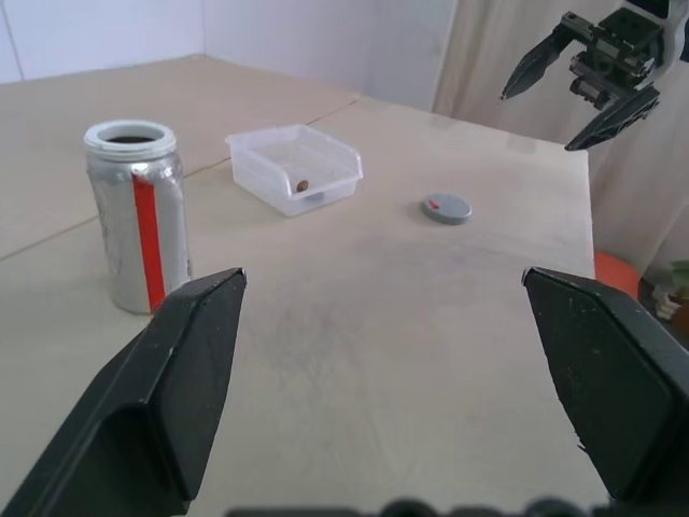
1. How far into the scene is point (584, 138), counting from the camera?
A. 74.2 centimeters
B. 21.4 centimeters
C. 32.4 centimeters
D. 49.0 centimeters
C
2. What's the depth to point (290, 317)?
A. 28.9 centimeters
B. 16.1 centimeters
A
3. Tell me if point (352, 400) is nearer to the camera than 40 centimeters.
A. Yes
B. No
A
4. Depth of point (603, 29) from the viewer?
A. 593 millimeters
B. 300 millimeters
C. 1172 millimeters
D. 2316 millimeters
B
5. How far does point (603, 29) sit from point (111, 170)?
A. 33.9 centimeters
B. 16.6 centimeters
A
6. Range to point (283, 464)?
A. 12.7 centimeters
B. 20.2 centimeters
B
